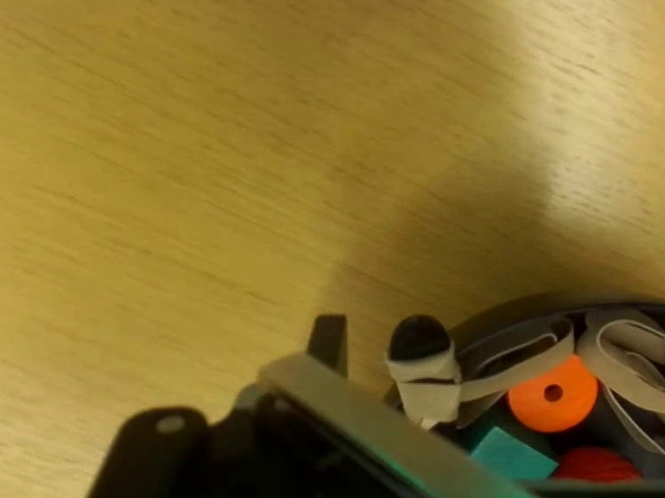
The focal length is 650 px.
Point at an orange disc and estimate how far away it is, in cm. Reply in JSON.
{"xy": [553, 397], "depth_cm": 24.2}
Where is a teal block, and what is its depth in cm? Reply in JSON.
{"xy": [510, 448], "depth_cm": 23.6}
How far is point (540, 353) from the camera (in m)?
0.229
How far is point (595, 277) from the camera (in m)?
0.256
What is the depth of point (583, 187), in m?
0.246
